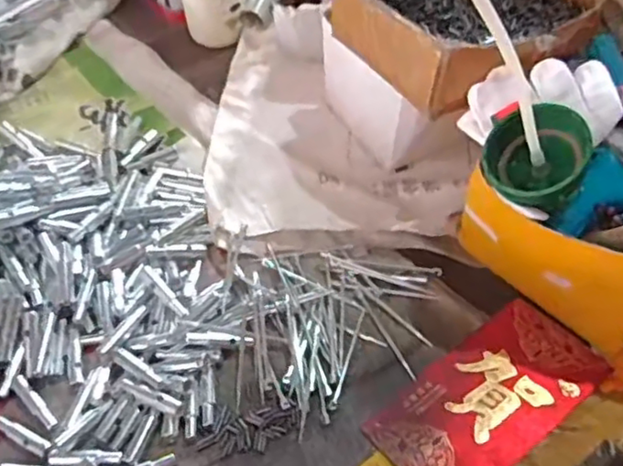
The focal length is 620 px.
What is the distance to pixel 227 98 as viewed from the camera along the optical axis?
0.66 meters

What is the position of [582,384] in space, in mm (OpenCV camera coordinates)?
(190, 108, 428)

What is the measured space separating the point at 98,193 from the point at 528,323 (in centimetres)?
38.1

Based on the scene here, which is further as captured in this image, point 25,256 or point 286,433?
point 25,256

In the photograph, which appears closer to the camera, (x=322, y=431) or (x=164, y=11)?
(x=322, y=431)

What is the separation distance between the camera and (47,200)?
1.769 ft

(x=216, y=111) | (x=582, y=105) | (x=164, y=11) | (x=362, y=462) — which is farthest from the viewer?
(x=164, y=11)

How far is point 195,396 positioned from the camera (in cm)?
43.8

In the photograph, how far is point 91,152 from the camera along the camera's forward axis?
611 millimetres

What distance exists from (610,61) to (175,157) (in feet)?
1.34

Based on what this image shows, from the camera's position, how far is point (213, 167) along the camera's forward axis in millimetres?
588

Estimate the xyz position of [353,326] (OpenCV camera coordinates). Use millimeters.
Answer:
(32, 74, 475)

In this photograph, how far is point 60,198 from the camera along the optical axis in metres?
0.55

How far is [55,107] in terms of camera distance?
65.4 centimetres

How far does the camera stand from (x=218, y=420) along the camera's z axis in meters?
0.43

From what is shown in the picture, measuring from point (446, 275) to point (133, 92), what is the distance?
1.268 feet

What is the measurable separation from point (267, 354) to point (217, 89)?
326 mm

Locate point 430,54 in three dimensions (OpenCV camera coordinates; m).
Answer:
(0.083, -0.122, 0.449)

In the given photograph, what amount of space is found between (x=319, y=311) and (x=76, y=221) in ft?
0.75

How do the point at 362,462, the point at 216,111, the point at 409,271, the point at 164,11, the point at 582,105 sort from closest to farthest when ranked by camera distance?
the point at 362,462 → the point at 582,105 → the point at 409,271 → the point at 216,111 → the point at 164,11

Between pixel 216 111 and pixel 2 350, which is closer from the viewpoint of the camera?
pixel 2 350

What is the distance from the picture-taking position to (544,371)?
435 mm

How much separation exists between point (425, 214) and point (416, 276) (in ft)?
0.20
